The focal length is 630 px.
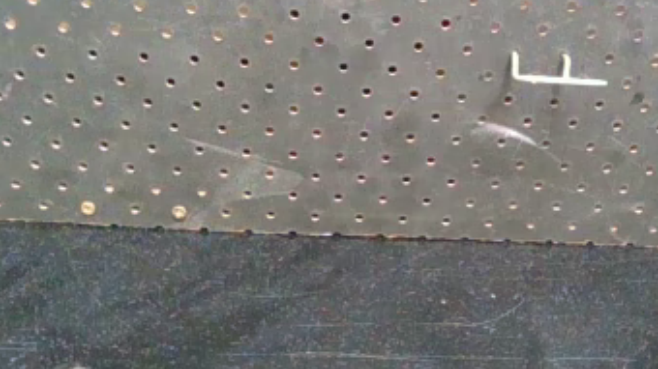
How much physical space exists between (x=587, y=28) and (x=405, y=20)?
96 mm

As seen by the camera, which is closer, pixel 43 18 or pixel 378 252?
pixel 43 18

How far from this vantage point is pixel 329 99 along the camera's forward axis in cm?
33.8

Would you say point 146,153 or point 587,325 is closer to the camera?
point 587,325

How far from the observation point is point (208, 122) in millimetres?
348

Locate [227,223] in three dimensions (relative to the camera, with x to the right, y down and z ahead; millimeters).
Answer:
(-59, 23, 376)

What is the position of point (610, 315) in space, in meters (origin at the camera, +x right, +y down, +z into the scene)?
(0.150, 0.070, 0.323)

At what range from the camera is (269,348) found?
304 millimetres

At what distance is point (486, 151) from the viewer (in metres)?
0.349

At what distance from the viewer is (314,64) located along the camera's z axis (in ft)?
1.083

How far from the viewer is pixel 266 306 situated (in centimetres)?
32.8

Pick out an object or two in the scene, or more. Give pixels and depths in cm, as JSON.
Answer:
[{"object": "hook", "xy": [560, 78], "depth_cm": 32.6}]

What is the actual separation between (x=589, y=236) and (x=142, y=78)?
0.274m

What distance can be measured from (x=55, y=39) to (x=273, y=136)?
12.1 cm

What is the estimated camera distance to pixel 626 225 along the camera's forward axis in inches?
14.49

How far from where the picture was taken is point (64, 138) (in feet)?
1.166

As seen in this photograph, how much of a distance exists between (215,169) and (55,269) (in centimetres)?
9.9
